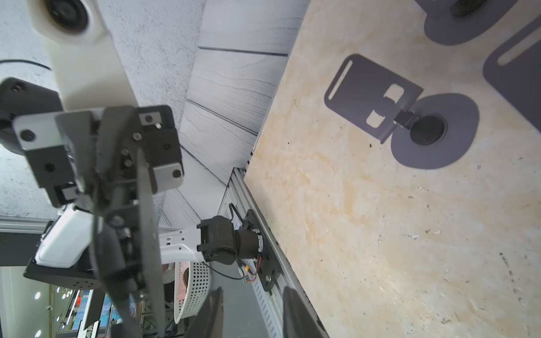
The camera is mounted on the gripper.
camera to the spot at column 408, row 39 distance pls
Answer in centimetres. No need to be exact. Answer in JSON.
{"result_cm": 31}
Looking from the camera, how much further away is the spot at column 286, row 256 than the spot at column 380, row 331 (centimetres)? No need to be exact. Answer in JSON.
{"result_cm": 17}
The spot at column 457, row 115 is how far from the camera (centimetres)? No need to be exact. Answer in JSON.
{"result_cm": 25}
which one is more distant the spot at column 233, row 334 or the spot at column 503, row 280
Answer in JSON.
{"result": "spot at column 233, row 334"}
